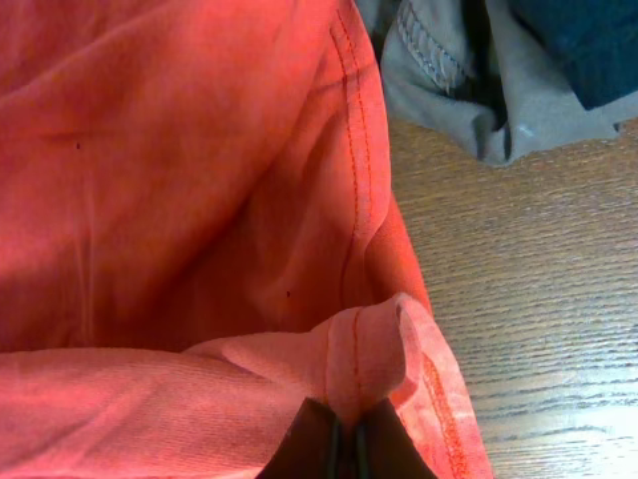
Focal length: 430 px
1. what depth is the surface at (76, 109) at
19.0 centimeters
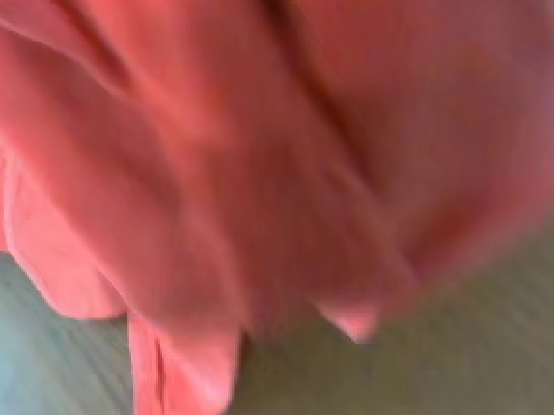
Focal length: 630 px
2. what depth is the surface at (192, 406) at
32.6 centimeters
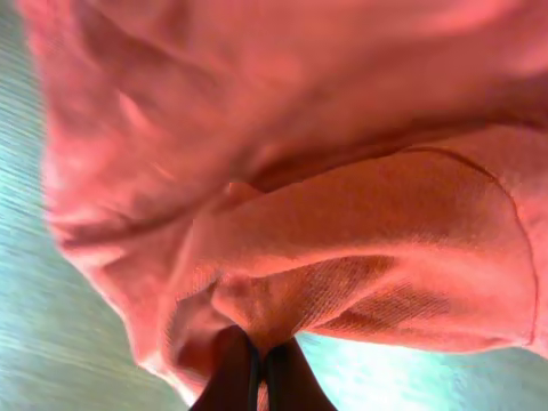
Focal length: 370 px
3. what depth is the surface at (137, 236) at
13.5 centimeters
